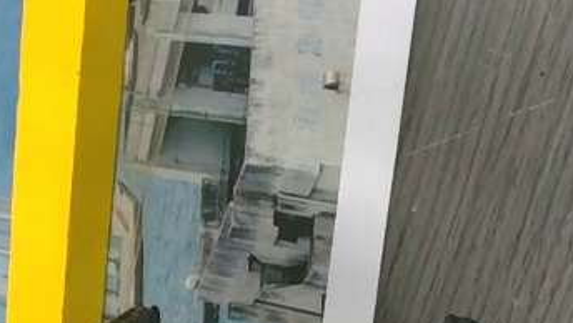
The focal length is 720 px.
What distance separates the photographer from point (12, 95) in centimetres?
22.7

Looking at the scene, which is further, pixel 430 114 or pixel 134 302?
pixel 134 302

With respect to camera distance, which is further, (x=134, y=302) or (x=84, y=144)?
(x=134, y=302)

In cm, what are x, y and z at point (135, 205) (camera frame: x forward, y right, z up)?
(21.4, -4.4, -1.3)

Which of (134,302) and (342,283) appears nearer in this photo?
(342,283)

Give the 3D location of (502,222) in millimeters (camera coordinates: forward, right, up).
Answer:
(182, 55, -16)

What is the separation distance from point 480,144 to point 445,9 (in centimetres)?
3.5

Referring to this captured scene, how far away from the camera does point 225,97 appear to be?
202 mm

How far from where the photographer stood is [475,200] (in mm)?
184

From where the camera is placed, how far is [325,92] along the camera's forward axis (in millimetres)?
192

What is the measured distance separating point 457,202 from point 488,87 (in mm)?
30

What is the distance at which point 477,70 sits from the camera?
0.18 m

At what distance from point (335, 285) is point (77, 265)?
0.07m

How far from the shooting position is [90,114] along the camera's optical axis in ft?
0.65

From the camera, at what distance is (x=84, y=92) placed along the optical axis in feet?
0.64

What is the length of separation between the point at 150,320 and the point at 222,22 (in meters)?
0.09

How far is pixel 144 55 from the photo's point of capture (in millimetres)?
210

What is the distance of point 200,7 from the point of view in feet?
0.67

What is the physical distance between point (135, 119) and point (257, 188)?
4.2 cm

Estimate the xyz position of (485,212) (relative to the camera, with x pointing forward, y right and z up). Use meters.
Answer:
(0.183, 0.051, -0.013)
